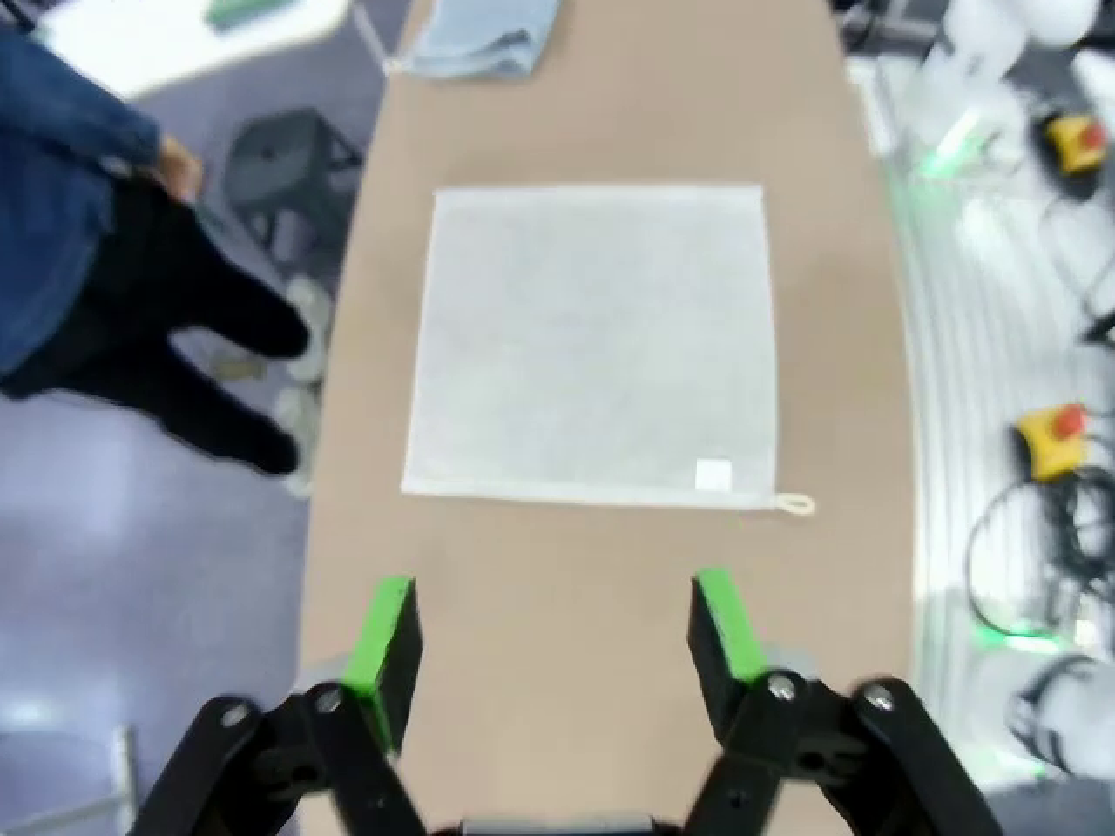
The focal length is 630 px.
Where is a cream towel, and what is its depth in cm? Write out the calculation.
Position in the image: (594, 342)
Opposite edges: (420, 335), (772, 348)
Apparent size = sqrt((772 - 420)^2 + (348 - 335)^2) = 352 px
True size ≈ 35.3 cm
Distance from the camera = focal length * true size / apparent size = 630 * 35.3 / 352 = 63.2 cm
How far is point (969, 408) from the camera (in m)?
0.68
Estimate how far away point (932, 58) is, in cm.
64.8
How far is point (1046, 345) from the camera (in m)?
0.67
